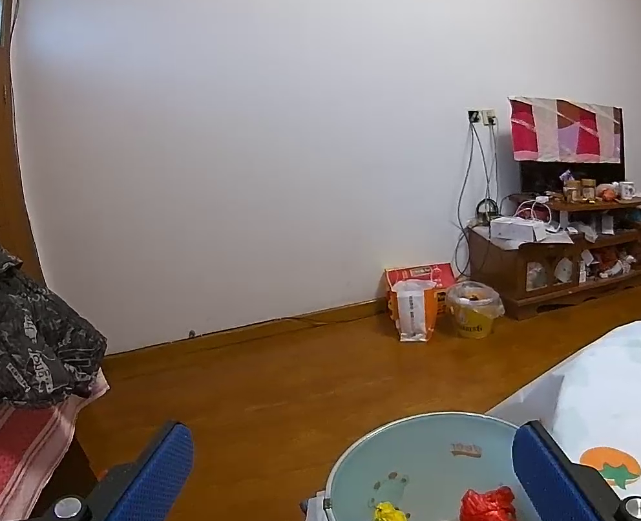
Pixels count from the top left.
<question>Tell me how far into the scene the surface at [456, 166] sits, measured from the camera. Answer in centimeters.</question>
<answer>about 210 cm</answer>
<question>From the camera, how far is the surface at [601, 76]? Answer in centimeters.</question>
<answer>about 206 cm</answer>
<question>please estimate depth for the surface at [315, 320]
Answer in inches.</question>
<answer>about 86 in</answer>
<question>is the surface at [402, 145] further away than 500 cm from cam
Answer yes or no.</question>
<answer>no</answer>
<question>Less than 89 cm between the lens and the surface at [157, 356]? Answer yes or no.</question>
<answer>no</answer>
